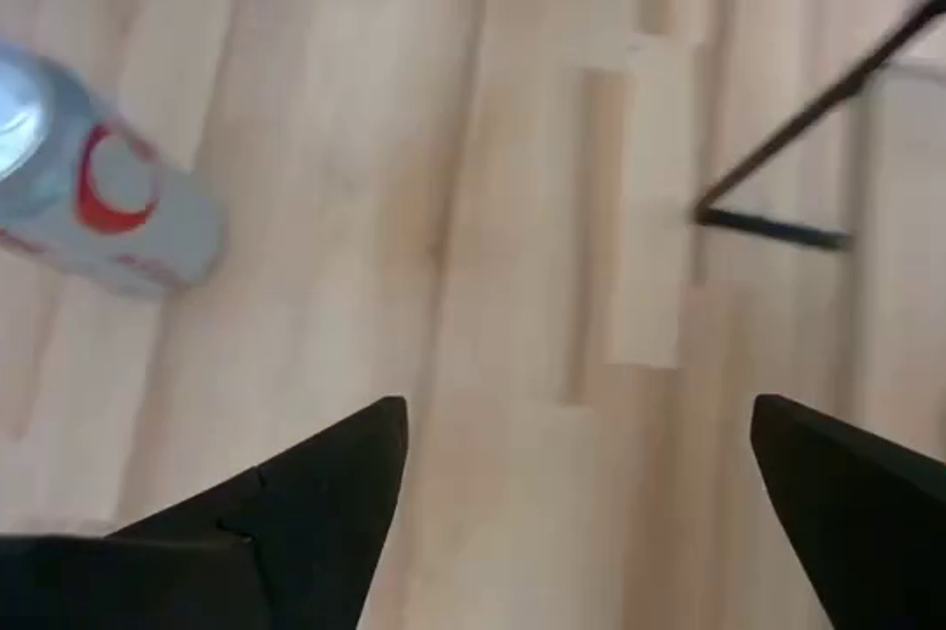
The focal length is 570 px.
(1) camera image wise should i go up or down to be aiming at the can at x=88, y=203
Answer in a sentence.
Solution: To aim directly at the can at x=88, y=203, the end effector must shift, in its own camera frame, up.
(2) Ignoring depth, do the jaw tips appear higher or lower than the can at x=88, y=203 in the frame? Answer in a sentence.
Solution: The jaw tips are lower in the frame.
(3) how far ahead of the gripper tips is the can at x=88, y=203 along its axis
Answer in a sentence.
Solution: The remaining forward travel before the fingers are even with the can at x=88, y=203 is 9.9 centimeters.
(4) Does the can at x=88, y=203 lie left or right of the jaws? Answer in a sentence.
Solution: Relative to the end effector, the can at x=88, y=203 falls on the left.
